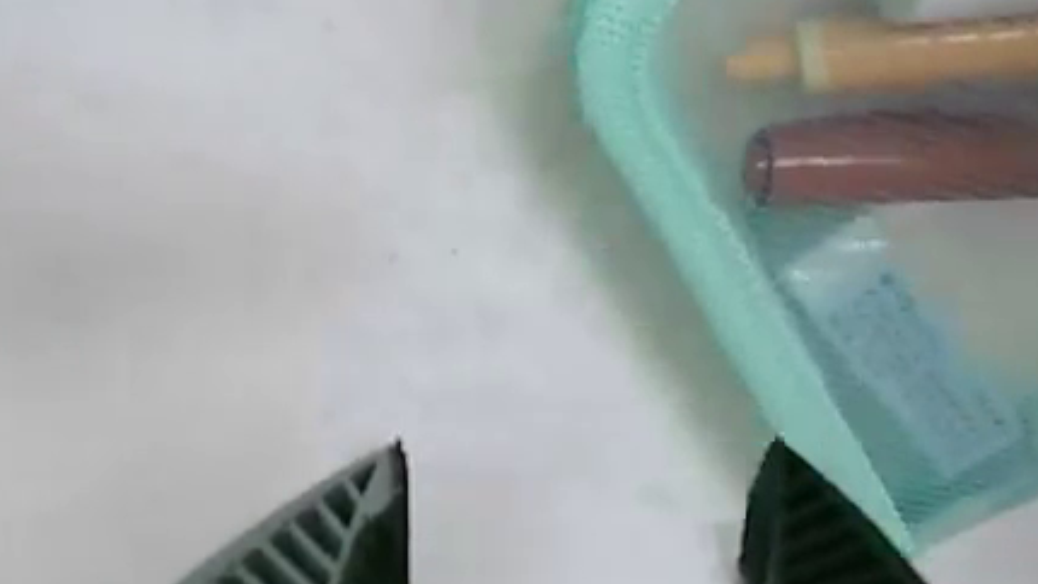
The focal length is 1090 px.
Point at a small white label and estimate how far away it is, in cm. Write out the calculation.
Position in the image: (954, 418)
Edges: (864, 384), (939, 327)
Size in pixels = √((939 - 864)² + (384 - 327)²) = 94 px
Actual size ≈ 1.7 cm
Distance = focal length × actual size / size in pixels = 1090 × 1.7 / 94 = 19.7 cm
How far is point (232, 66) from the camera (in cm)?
16.2
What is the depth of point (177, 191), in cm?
17.2
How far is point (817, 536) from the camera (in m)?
0.105
